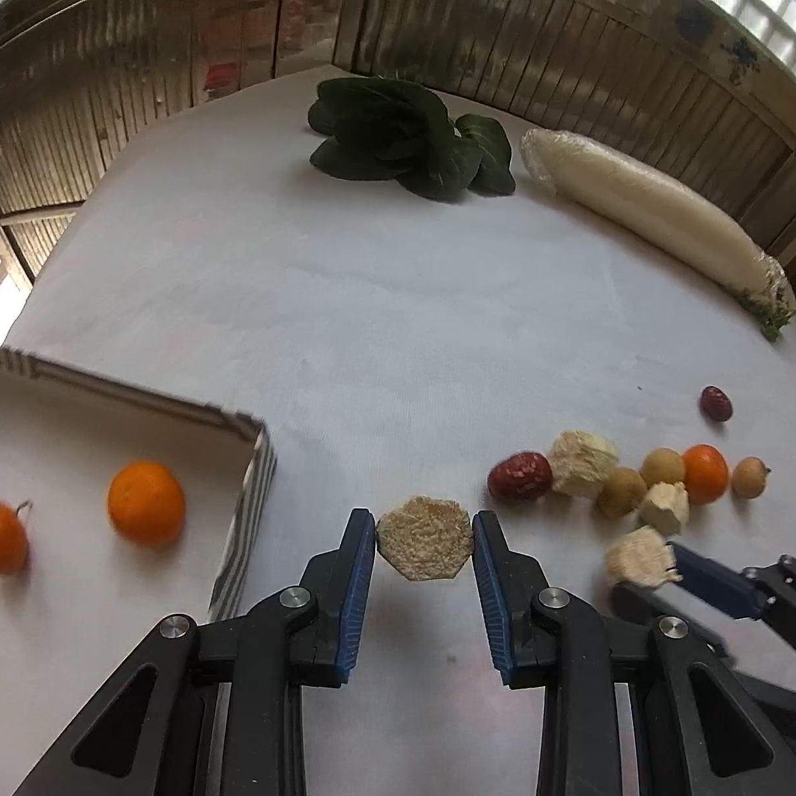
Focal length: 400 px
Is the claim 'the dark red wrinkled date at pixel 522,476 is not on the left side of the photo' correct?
yes
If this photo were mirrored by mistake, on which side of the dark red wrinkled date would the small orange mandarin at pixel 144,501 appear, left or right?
right
